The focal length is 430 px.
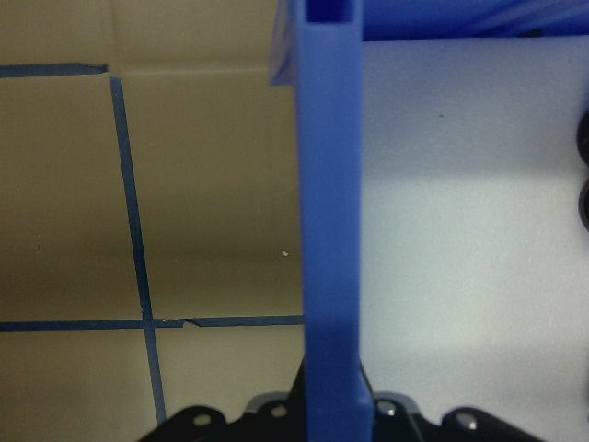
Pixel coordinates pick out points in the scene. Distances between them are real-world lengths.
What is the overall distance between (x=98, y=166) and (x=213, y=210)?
110mm

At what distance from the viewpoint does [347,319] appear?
10.0cm

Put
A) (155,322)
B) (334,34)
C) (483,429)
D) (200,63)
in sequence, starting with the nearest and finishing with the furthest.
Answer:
(334,34) < (483,429) < (200,63) < (155,322)

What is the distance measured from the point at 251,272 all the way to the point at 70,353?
207 millimetres

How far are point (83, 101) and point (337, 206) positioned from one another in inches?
13.96

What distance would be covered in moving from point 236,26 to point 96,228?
22.3 cm

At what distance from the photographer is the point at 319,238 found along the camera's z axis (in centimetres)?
9.4

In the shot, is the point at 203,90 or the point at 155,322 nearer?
the point at 203,90

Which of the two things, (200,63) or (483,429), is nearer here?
(483,429)

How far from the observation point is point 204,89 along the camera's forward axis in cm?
36.7

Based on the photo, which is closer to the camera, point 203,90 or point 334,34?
point 334,34

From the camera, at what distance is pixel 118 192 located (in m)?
0.390

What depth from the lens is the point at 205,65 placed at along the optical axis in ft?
1.189

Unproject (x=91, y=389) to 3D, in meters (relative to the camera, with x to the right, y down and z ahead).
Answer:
(-0.215, 0.175, 0.441)

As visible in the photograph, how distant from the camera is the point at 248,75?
1.194 feet

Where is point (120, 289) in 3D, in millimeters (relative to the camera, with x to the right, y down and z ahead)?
(-173, 67, 413)

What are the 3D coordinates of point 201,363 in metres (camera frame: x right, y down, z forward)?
(-0.098, 0.145, 0.431)

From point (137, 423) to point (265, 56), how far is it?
393 mm

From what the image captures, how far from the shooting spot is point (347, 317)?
3.93 inches

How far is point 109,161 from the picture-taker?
0.383 metres

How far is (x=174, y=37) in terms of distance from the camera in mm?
357

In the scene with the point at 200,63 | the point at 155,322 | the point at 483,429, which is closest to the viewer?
the point at 483,429

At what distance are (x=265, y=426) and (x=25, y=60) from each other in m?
0.389
